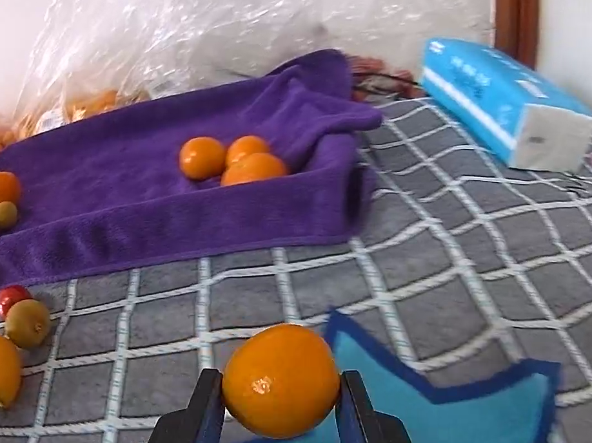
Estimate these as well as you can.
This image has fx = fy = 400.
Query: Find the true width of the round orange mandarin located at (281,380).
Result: about 3.3 centimeters
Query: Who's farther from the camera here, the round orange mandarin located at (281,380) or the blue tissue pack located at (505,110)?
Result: the blue tissue pack
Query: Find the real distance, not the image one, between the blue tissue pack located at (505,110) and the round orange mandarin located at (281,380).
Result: about 25.2 centimeters
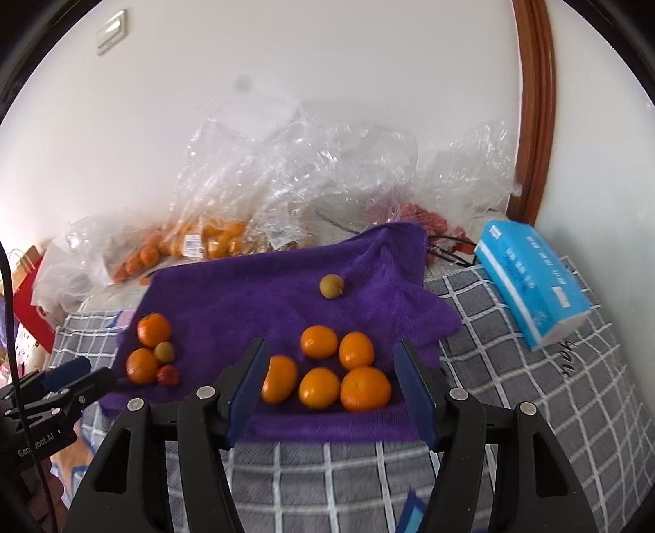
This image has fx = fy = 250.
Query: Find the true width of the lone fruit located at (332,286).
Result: about 2.8 centimeters
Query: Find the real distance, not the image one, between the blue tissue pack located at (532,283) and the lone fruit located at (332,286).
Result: about 21.8 centimeters
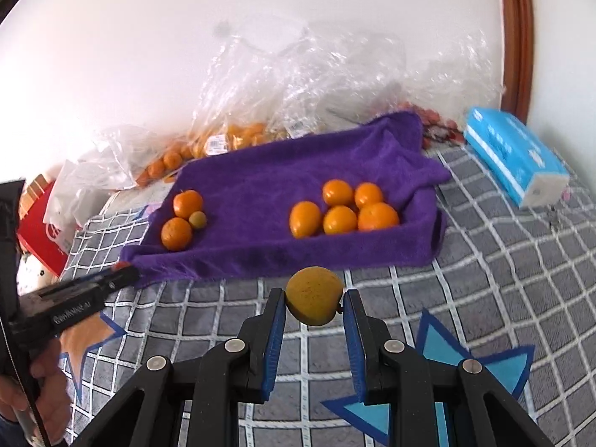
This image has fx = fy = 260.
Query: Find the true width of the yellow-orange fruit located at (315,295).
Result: about 2.5 centimeters
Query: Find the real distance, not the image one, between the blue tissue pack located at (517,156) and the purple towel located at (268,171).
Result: about 34.1 centimeters
